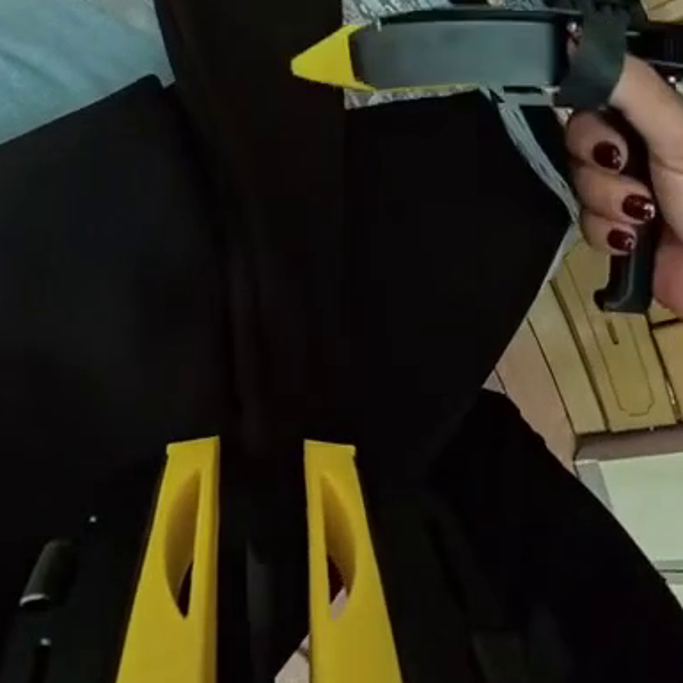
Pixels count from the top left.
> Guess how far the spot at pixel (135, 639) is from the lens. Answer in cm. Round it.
6
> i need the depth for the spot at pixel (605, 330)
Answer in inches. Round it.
67
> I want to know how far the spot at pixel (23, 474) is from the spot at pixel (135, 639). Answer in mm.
140
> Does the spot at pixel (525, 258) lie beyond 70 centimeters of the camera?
no
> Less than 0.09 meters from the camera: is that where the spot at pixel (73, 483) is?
no
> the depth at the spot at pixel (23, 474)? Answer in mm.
166
